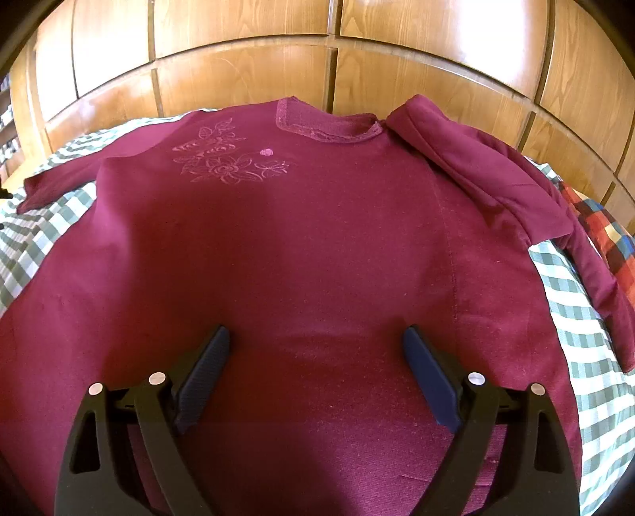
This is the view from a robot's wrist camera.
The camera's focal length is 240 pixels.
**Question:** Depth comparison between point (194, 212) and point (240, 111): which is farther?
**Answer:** point (240, 111)

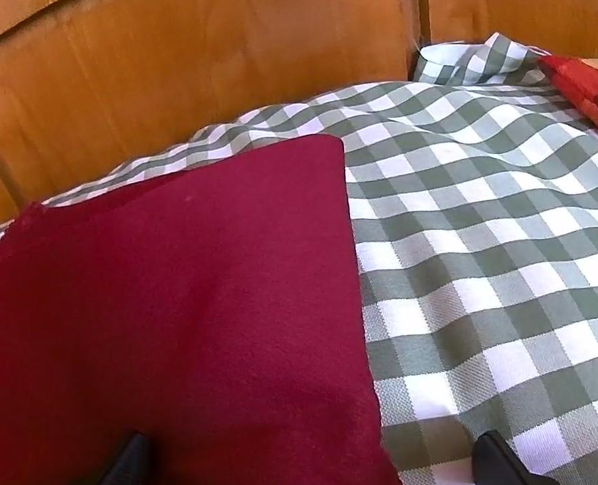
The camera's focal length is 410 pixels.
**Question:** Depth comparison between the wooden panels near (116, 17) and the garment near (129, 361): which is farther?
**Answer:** wooden panels

